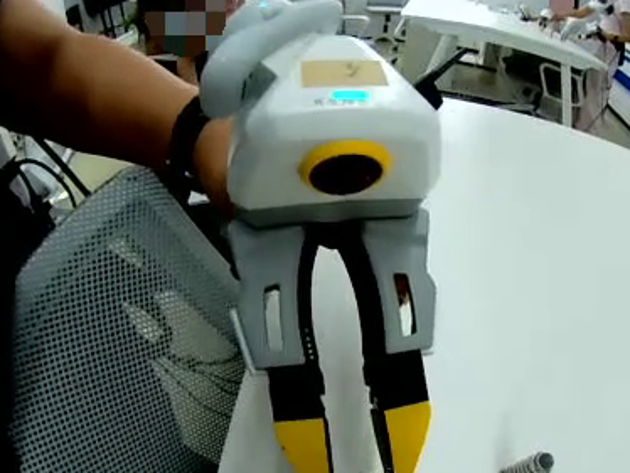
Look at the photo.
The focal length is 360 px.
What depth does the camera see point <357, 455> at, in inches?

8.0 in

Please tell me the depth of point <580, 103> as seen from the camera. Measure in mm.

1717 mm

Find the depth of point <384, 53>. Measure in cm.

350.9 cm

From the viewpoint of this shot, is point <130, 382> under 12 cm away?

no

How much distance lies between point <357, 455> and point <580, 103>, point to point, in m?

2.462 m

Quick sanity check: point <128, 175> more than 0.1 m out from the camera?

yes

